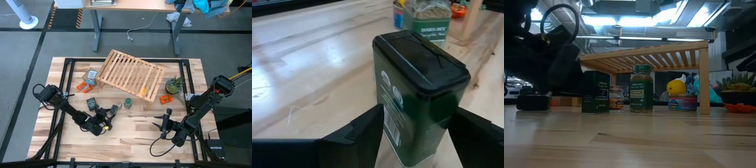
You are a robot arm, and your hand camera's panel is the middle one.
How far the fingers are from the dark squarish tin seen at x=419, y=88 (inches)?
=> 1.9 inches
